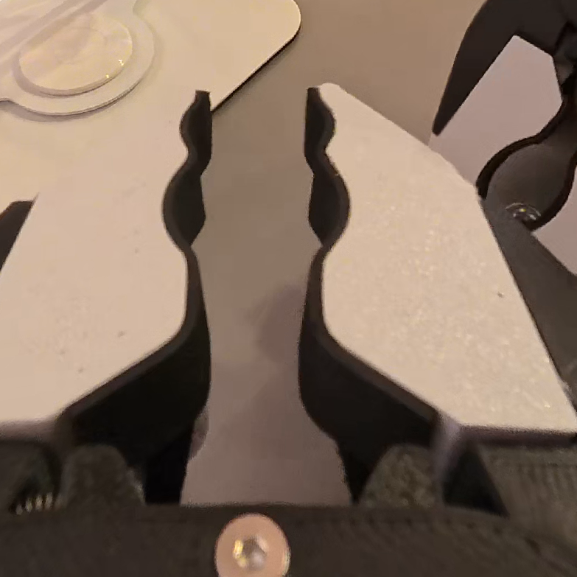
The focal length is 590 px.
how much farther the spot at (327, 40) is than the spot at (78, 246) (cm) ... 22.9
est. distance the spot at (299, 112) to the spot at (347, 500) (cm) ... 17.3
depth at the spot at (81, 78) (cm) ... 28.8
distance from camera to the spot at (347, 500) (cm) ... 22.5
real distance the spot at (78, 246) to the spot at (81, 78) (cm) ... 24.2
